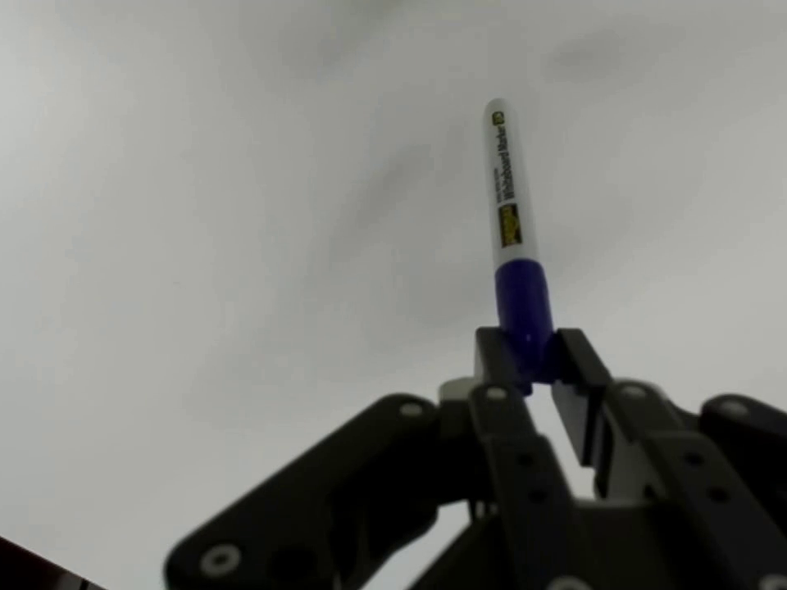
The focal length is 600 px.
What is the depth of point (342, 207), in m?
0.332
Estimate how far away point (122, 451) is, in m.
0.424
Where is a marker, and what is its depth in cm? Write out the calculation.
Position in the image: (522, 293)
Endpoints: (492, 244), (534, 238)
Apparent size = √((534 − 492)² + (244 − 238)²) = 42 px
Actual size ≈ 1.3 cm
Distance from the camera = focal length × actual size / apparent size = 600 × 1.3 / 42 = 18.6 cm
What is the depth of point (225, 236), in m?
0.339
